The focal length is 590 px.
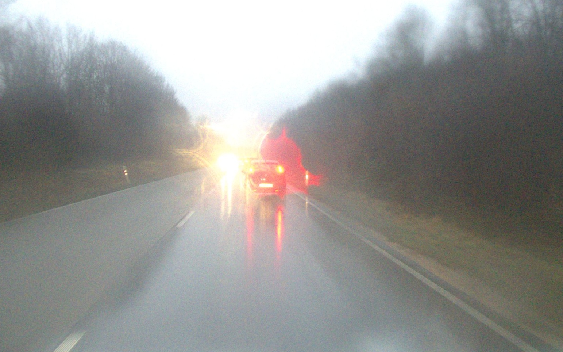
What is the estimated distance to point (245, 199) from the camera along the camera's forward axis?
22.5m

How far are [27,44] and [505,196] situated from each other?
30269 mm

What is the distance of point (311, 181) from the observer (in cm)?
3136

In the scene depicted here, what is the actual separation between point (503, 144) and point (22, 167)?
1986 centimetres

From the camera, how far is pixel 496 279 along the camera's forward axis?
310 inches

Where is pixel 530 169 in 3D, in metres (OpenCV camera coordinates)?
(6.49, -0.18, 15.57)

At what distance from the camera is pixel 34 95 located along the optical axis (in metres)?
29.3

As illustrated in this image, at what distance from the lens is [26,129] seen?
86.3 feet

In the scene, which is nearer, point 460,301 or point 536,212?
point 460,301

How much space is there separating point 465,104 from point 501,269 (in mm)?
13212

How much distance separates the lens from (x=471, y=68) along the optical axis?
886 inches

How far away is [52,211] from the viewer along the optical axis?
16.1 meters

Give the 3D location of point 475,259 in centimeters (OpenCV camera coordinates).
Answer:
(296, 120, 911)

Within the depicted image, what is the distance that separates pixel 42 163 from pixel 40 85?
4.17m

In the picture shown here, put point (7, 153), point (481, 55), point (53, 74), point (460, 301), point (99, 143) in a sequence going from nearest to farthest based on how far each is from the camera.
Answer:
point (460, 301)
point (481, 55)
point (7, 153)
point (53, 74)
point (99, 143)

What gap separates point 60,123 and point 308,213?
46.1ft

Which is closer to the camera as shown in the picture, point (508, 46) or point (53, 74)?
point (508, 46)

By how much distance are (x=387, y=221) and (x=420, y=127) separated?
11.4 metres

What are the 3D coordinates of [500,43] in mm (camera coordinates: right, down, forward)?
(7829, -4539, 21265)

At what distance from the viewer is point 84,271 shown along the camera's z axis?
308 inches

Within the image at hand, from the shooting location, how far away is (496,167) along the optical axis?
1831cm

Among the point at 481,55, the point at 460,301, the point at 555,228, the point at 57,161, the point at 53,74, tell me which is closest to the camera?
the point at 460,301

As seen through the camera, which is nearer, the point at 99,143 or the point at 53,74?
the point at 53,74
